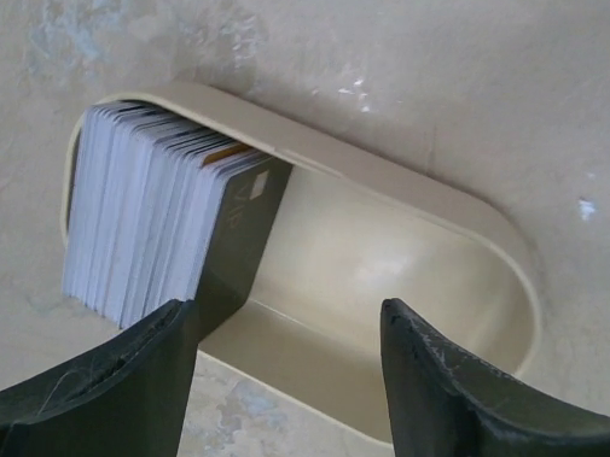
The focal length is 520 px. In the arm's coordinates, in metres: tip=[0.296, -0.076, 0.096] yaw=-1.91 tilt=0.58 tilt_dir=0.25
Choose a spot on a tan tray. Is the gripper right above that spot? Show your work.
Tan tray: at (383, 235)
Where the gripper would land: (361, 217)
Gap right in the picture ≈ 0.010 m
Gap up in the picture ≈ -0.007 m
Picture right, in the arm's axes = (cos(yaw), sin(yaw)) = (cos(-1.91), sin(-1.91)) = (-0.333, -0.943)
Picture up, in the arm's axes = (-sin(yaw), cos(yaw)) = (0.943, -0.333)
Move = gap right * picture right + gap up * picture up = 0.010 * (-0.333, -0.943) + (-0.007) * (0.943, -0.333) = (-0.010, -0.007) m
Goal = tip + move = (0.296, -0.076) + (-0.010, -0.007) = (0.286, -0.083) m
Length of the move = sqrt((-0.010)^2 + (-0.007)^2) = 0.012 m
Lined up (within 0.02 m)? 0.012 < 0.02, so yes
